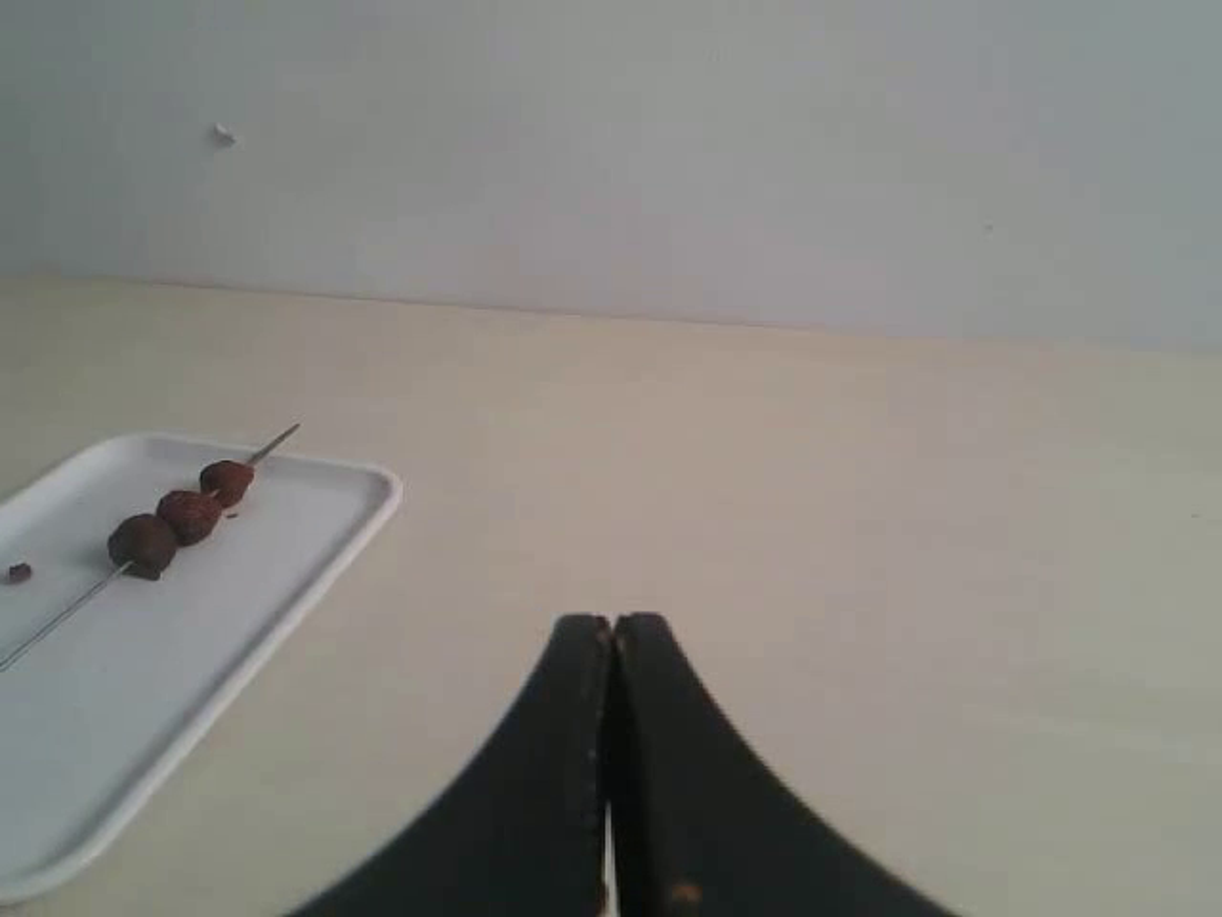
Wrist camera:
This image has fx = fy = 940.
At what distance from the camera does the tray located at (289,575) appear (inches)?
17.4 in
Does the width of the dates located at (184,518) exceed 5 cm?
No
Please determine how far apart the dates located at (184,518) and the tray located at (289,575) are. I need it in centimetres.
6.2 cm
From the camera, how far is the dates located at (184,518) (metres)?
0.457 m
